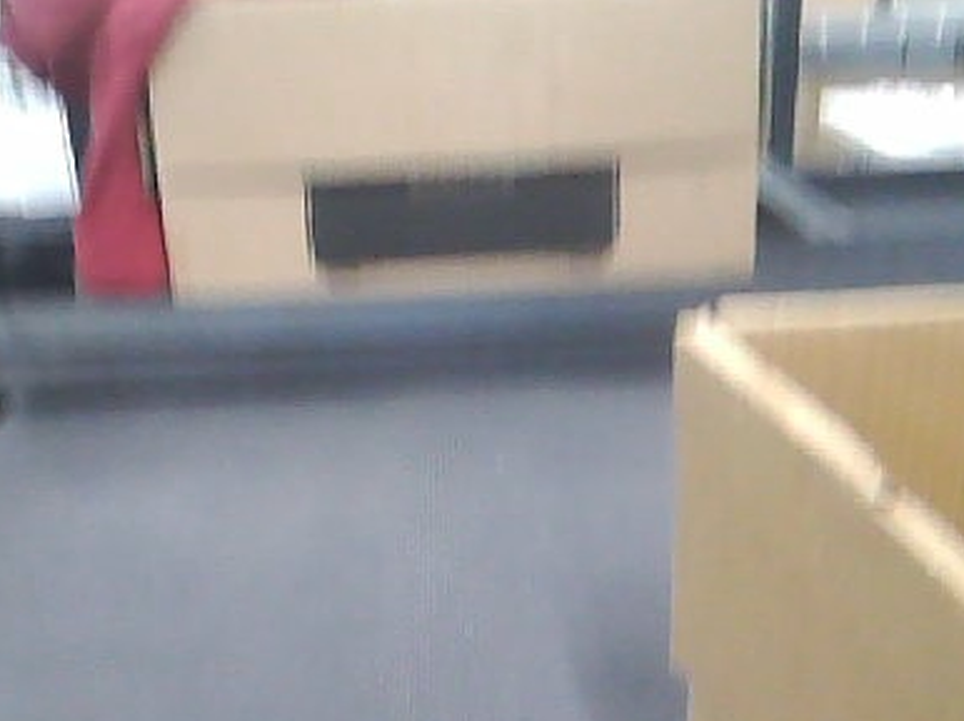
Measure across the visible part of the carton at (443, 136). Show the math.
Physical size ≈ 44.2 cm
Opposite edges: (156, 145), (756, 127)
Apparent size = √((756 − 156)² + (145 − 127)²) = 600 px
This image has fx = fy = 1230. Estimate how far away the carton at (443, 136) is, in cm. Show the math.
Depth = focal length × physical size ÷ apparent size = 1230 × 44.2 ÷ 600 = 90.6 cm
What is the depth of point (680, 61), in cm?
89.6
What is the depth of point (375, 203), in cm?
91.9
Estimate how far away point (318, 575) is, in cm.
70.0
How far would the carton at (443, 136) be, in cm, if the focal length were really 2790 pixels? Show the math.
Depth = focal length × physical size ÷ apparent size = 2790 × 44.2 ÷ 600 = 205.5 cm
